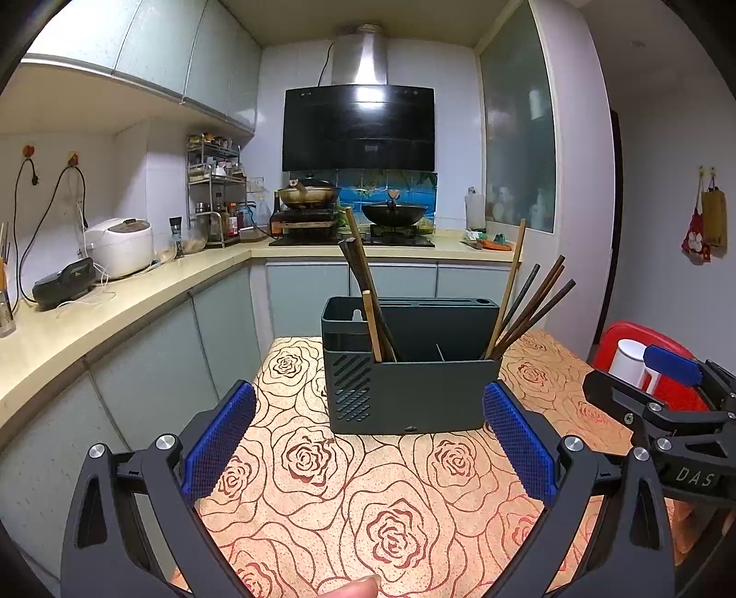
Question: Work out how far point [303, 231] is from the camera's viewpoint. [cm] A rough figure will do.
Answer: About 138 cm.

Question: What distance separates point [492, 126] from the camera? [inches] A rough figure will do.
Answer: 50 in.

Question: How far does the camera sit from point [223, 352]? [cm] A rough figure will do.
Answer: It's roughly 93 cm from the lens.

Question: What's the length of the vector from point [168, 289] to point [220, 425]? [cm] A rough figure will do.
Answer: That's roughly 71 cm.

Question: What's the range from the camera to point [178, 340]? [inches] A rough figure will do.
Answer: Somewhere near 26 in.

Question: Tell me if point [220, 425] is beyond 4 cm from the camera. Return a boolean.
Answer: true

